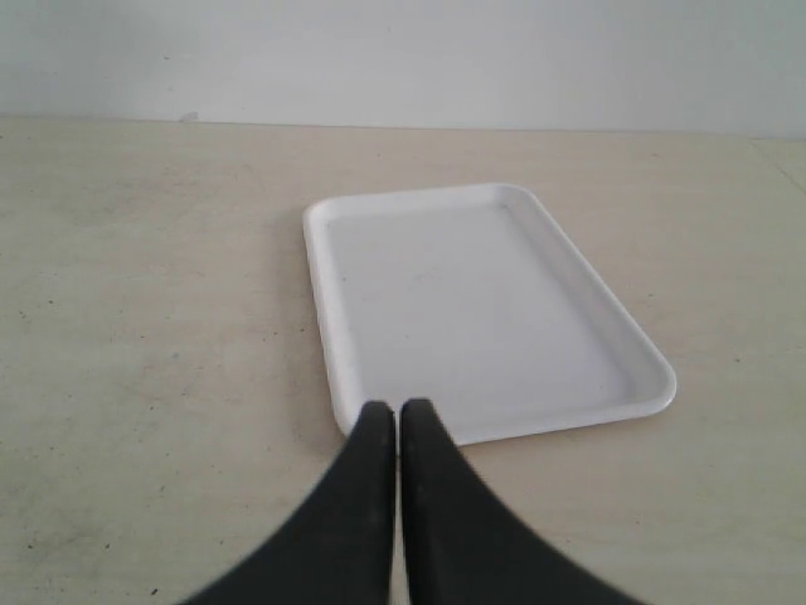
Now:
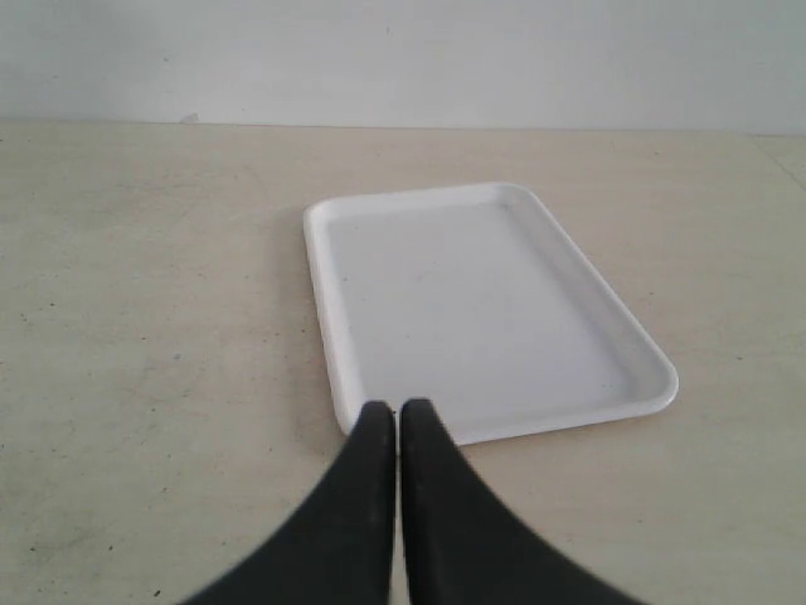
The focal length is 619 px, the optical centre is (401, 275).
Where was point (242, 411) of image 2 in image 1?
[240, 410]
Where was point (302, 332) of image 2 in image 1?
[301, 331]
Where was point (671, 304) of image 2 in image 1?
[670, 306]
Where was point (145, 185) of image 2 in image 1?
[144, 184]
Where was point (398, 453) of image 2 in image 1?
on the gripper
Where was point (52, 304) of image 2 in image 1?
[50, 301]
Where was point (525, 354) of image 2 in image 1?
[524, 355]
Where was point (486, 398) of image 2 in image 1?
[485, 399]
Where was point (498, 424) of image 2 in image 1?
[496, 424]
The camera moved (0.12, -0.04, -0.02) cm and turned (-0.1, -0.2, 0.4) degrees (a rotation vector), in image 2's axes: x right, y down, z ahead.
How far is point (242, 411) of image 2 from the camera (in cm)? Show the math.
Same point in image 1: (240, 410)
Lens distortion: small
With the camera's turn undone = (240, 410) rotated by (0.1, 0.2, -0.4) degrees = (243, 410)
Disparity in x = 243 - 242 = 1 px, too small to triangulate
Depth by eye ≈ 34.8 cm
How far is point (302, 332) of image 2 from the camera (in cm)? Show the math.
Same point in image 1: (301, 331)
Lens distortion: small
With the camera's turn undone = (301, 331) rotated by (0.1, 0.2, -0.4) degrees = (304, 331)
Disparity in x = 304 - 302 = 2 px, too small to triangulate
Depth by eye ≈ 40.3 cm
